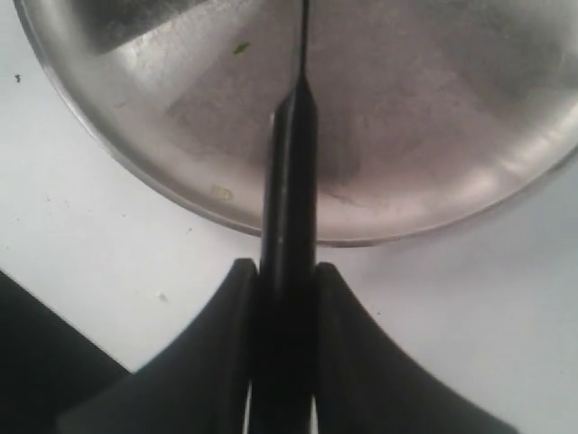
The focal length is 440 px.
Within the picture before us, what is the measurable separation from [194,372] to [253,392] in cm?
4.2

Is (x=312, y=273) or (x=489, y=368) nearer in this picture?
(x=312, y=273)

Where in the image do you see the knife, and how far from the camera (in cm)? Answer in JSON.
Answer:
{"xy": [289, 181], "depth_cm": 11.9}

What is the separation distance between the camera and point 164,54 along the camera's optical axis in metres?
0.200

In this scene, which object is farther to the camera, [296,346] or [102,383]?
[102,383]

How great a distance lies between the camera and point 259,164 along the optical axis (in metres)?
0.201

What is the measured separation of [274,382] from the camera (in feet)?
0.352

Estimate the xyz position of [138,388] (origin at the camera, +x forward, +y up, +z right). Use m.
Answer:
(0.067, -0.028, -0.022)

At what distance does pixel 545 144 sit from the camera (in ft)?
0.626

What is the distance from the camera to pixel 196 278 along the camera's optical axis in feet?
0.703

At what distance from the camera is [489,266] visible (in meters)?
0.201

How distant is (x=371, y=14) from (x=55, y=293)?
199 millimetres

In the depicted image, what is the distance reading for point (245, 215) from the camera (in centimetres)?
19.9

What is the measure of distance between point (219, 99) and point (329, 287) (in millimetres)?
122

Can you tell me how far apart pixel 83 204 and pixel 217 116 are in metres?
0.080

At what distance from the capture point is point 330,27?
196 millimetres

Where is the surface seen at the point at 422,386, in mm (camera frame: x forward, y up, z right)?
(68, -29, 20)
